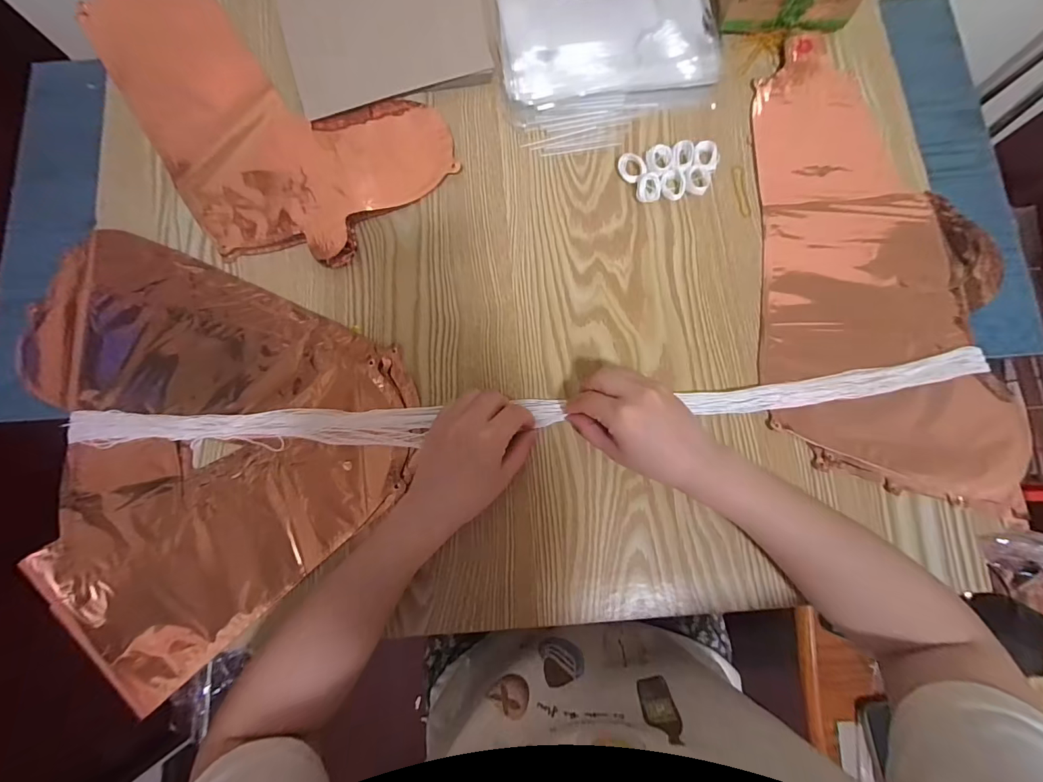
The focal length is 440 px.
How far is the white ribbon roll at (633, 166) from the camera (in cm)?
41.7
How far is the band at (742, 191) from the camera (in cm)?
41.5
